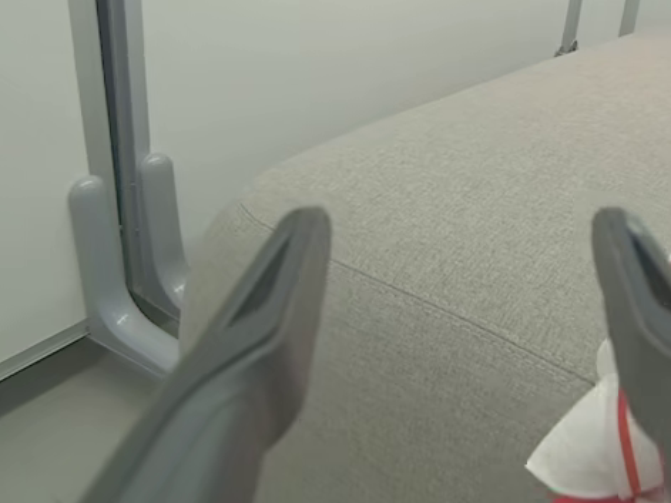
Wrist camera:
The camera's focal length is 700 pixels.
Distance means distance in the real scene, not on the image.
Going straight from the spot at pixel <368, 442> to the spot at pixel <14, 118> covers 46.0 centimeters.
In this photo, of the spot at pixel <14, 118> and the spot at pixel <479, 275>, the one closer to the camera is the spot at pixel <479, 275>.
Depth-wise, of the spot at pixel <418, 415> and the spot at pixel <509, 63>, the nearer is the spot at pixel <418, 415>.
Of the spot at pixel <402, 231> and the spot at pixel <356, 46>, the one farther from the camera is the spot at pixel <356, 46>.
